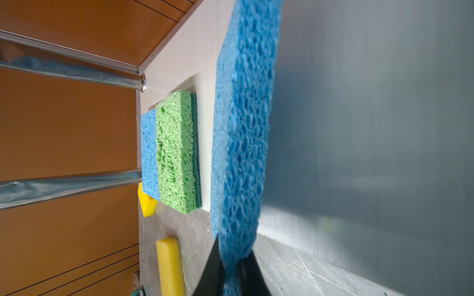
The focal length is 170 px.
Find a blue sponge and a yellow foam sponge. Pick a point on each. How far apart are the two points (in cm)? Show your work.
Blue sponge: at (148, 117), depth: about 25.0 cm
Yellow foam sponge: at (170, 265), depth: about 34.0 cm
Offset in the image plane: about 27.1 cm
Depth offset = 34.0 - 25.0 = 9.0 cm
Total distance = sqrt(offset in the image plane^2 + depth offset^2) = sqrt(27.1^2 + 9.0^2) = 28.6 cm
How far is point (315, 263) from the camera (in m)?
0.155
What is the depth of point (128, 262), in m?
0.641
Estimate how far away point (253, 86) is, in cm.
6.0
